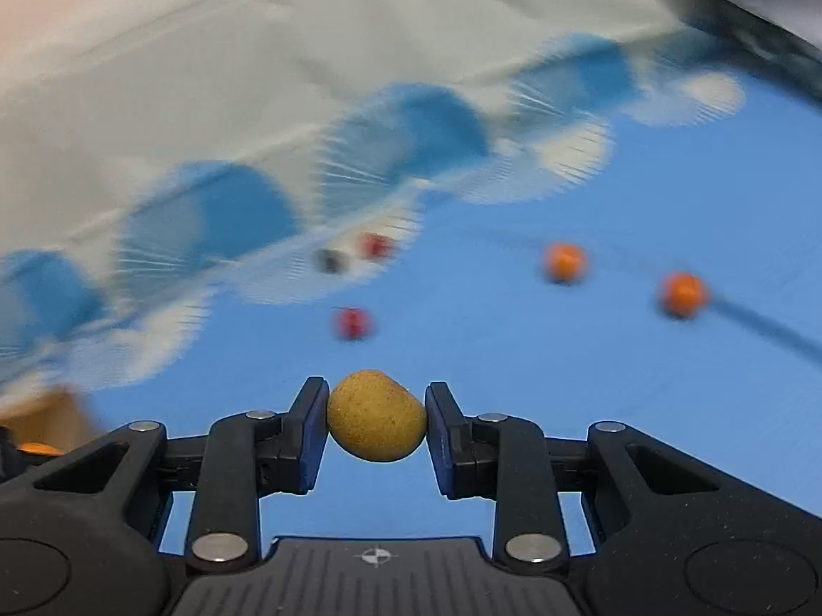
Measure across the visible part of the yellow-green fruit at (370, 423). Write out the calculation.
True size ≈ 2.1 cm
Opposite edges: (349, 452), (399, 386)
Size in the image = sqrt((399 - 349)^2 + (452 - 386)^2) = 83 px
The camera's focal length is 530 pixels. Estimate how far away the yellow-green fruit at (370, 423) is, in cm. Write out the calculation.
Distance from the camera = focal length * true size / size in the image = 530 * 2.1 / 83 = 13.4 cm
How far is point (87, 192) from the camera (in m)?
0.641
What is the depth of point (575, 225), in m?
0.564
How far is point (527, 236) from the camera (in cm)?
57.7
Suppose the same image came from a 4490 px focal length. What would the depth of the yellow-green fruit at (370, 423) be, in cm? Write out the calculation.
Distance from the camera = focal length * true size / size in the image = 4490 * 2.1 / 83 = 113.6 cm
